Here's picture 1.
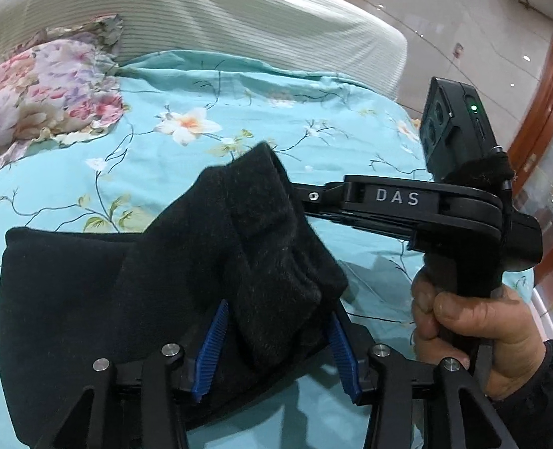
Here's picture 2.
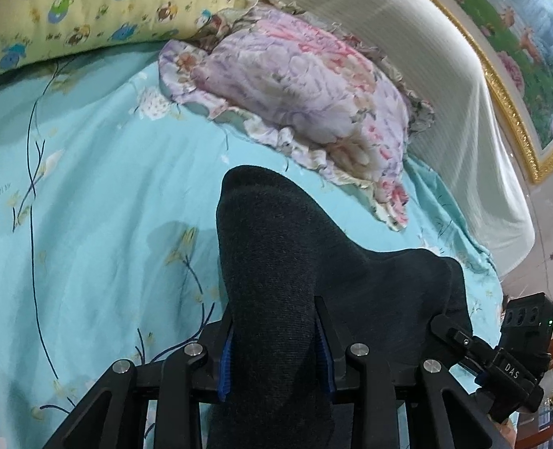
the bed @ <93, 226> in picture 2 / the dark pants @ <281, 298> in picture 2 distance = 0.129 m
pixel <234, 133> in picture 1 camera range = 0.361 m
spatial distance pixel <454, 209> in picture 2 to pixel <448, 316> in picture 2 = 0.525 m
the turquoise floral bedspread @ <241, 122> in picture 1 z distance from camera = 0.386 m
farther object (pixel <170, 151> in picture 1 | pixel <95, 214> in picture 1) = pixel <170, 151> in picture 1
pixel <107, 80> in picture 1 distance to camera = 0.324 m
